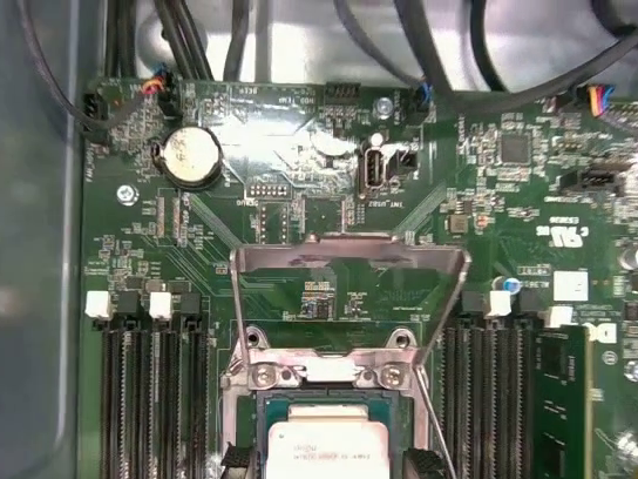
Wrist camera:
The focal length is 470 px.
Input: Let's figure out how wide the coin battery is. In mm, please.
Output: I'd put it at 23 mm.
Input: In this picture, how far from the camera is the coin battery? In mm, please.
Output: About 168 mm.
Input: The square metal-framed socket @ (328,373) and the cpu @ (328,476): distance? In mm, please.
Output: approx 36 mm
